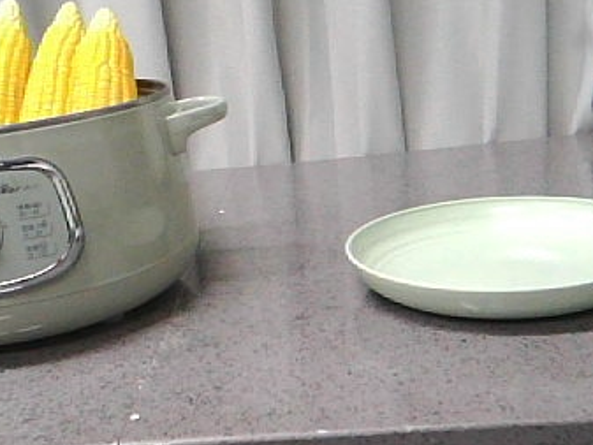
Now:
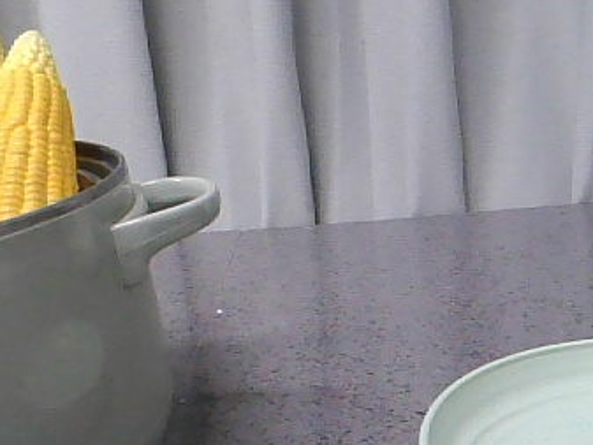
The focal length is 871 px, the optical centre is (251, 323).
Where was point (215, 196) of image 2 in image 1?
[224, 103]
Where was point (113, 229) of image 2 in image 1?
[166, 119]
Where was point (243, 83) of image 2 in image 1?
[236, 55]
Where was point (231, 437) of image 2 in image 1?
[234, 267]
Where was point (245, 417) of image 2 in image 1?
[242, 258]
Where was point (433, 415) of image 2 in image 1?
[355, 235]
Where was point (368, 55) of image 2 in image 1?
[330, 33]
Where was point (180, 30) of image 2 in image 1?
[188, 15]
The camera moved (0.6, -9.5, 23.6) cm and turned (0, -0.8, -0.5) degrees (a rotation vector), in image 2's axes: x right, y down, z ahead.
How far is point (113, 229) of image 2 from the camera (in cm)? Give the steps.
Same point in image 1: (166, 119)
Lens distortion: small
Corrected for the turn = (166, 119) rotated by (0, 0.8, 0.5) degrees = (180, 119)
Disparity in y = 119 - 229 = -110 px
Pixels from centre = 119 - 323 = -204 px
Depth = (focal length * move down - pixels from centre * move ahead) / disparity = (871 * (-9.5) - (-204) * 23.6) / (-110) = (-8274.5 - (-4814.4)) / (-110) = -3460.1 / (-110) = 31.5 cm
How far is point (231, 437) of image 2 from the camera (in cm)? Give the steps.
Same point in image 1: (234, 267)
Lens distortion: small
Corrected for the turn = (234, 267) rotated by (0, 0.8, 0.5) degrees = (247, 267)
Disparity in y = 267 - 437 = -170 px
Pixels from centre = 267 - 323 = -56 px
Depth = (focal length * move down - pixels from centre * move ahead) / disparity = (871 * (-9.5) - (-56) * 23.6) / (-170) = (-8274.5 - (-1321.6)) / (-170) = -6952.9 / (-170) = 40.9 cm
